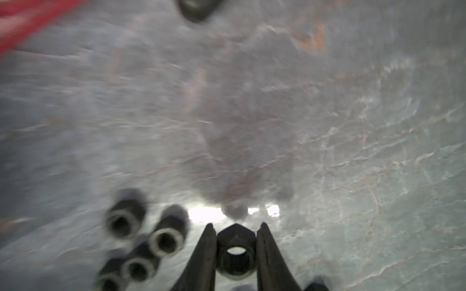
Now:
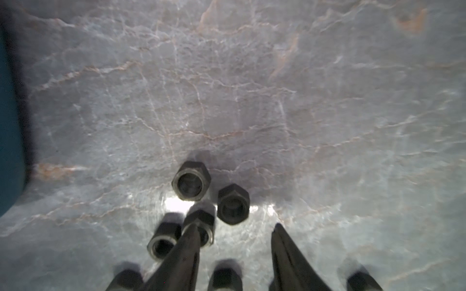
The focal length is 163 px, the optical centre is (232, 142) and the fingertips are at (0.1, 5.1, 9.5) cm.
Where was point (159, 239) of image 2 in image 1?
[103, 277]
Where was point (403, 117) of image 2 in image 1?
[325, 130]
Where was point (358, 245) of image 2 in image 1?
[307, 258]
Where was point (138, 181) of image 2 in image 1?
[80, 224]
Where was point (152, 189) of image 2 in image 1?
[96, 229]
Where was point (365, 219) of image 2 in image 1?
[308, 232]
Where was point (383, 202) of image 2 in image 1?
[323, 213]
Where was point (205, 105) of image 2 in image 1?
[127, 146]
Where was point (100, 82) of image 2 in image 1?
[26, 140]
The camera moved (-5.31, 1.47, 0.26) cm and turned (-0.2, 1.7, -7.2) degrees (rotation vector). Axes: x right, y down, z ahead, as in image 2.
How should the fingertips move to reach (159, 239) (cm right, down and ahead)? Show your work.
Match in image 1: (103, 277)
Lens distortion: small
Without the rotation = (103, 277) rotated by (0.2, -1.7, 7.2) degrees = (79, 262)
Parallax in x = 79 - 159 = -80 px
Pixels from centre = 79 - 232 = -153 px
Depth = (focal length · move right - pixels from centre · move ahead) / parallax = (163 · (-5.31) - (-153) · 0.26) / (-80) = (-865.53 - (-39.78)) / (-80) = -825.75 / (-80) = 10.3 cm
Right of the camera ≈ -4.6 cm
Down from the camera ≈ 5.7 cm
From the fingertips = (right, down, depth) - fingertips = (-4.6, 5.7, 10.3) - (0.1, 5.1, 9.5) = (-4.7, 0.6, 0.8) cm
Is that point where the fingertips would close? maybe
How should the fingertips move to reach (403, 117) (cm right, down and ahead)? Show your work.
Match in image 1: (325, 130)
Lens distortion: small
Without the rotation = (325, 130) rotated by (0.2, -1.7, 7.2) degrees = (320, 141)
Parallax in x = 320 - 403 = -83 px
Pixels from centre = 320 - 232 = 88 px
Depth = (focal length · move right - pixels from centre · move ahead) / parallax = (163 · (-5.31) - 88 · 0.26) / (-83) = (-865.53 - 22.88) / (-83) = -888.41 / (-83) = 10.7 cm
Right of the camera = (x - centre x) · depth / focal length = (403 - 232) · 10.7 / 163 = 11.2 cm
Down from the camera = (y - centre y) · depth / focal length = (117 - 142) · 10.7 / 163 = -1.6 cm
From the fingertips = (right, down, depth) - fingertips = (11.2, -1.6, 10.7) - (0.1, 5.1, 9.5) = (11.1, -6.7, 1.2) cm
Is that point where the fingertips would close? no
